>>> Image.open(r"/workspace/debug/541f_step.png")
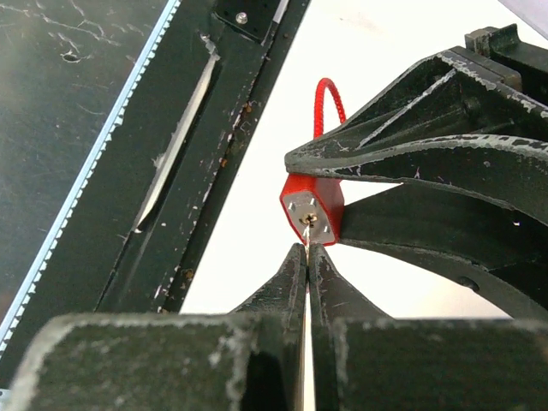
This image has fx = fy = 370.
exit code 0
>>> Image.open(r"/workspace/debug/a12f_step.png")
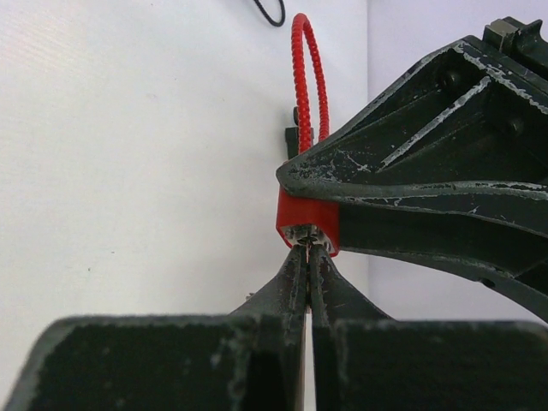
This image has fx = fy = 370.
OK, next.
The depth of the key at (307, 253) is 0.128 metres.
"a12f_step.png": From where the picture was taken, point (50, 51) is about 0.285 metres away.
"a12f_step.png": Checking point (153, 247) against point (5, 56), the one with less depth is point (5, 56).
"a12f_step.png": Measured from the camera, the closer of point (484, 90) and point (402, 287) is point (484, 90).
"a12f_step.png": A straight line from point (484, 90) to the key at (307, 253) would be 0.081 metres long.
